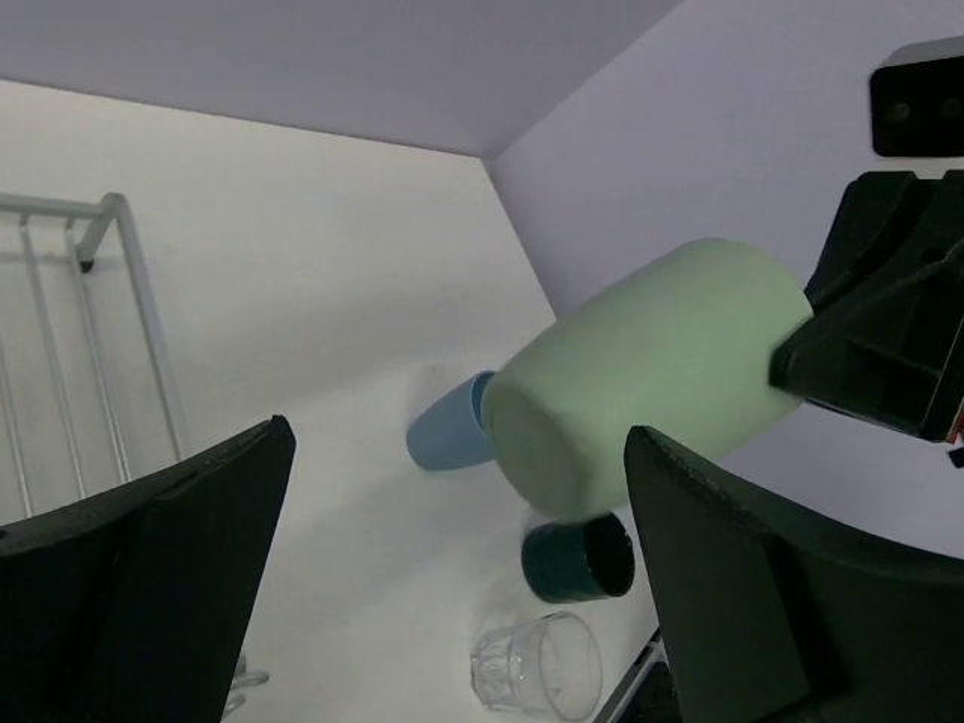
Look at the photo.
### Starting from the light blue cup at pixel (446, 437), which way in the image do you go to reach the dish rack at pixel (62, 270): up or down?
Up.

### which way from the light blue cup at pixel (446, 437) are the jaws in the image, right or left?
Right.

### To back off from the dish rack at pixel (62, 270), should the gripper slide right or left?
Right.

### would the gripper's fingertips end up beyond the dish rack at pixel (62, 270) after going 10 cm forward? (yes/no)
No.

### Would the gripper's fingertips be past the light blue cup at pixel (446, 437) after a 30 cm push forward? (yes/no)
Yes.

